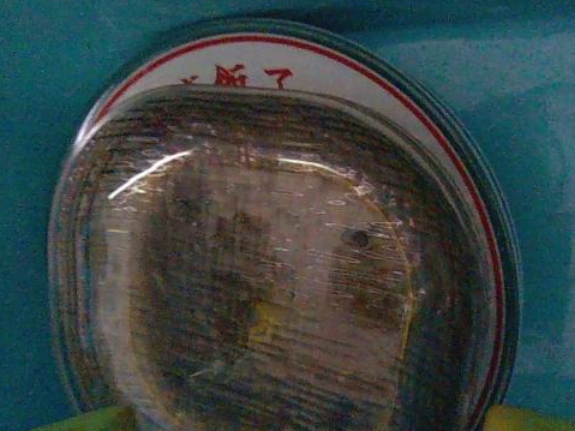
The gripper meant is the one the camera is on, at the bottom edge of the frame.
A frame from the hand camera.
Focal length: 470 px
### In this picture, how far from the camera is the round white plate at pixel <331, 83>?
Approx. 13.4 centimetres.

### Measure the sideways offset of the round white plate at pixel <331, 83> from the jaws.
0.6 centimetres to the right.

### In the gripper's frame of reference, is the round white plate at pixel <331, 83> up or down from the jaws' axis, and how much?
5.7 centimetres up.

